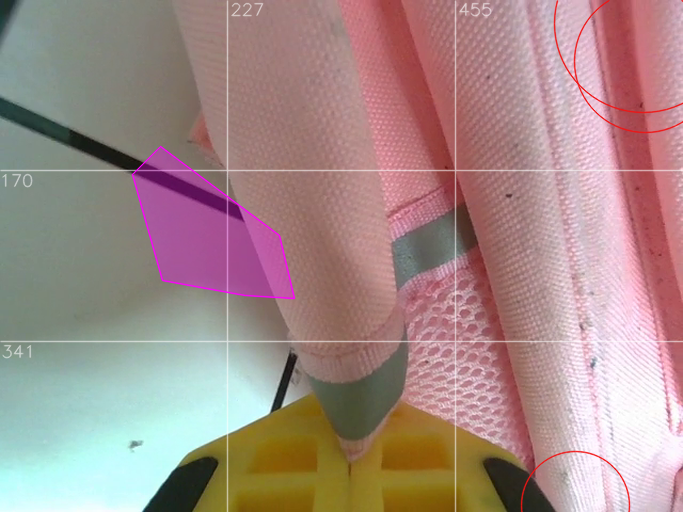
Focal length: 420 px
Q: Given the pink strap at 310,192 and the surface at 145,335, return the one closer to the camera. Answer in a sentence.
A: The pink strap at 310,192 is closer.
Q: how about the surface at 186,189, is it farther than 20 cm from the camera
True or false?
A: False.
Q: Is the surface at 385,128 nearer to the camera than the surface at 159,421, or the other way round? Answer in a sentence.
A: The surface at 385,128 is closer.
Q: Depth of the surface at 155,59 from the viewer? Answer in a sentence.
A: It's roughly 10.6 cm from the lens.
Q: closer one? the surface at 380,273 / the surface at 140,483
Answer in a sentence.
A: Pretty sure it's the surface at 380,273.
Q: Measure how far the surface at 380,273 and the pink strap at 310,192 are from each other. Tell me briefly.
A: Looks like 1.7 cm.
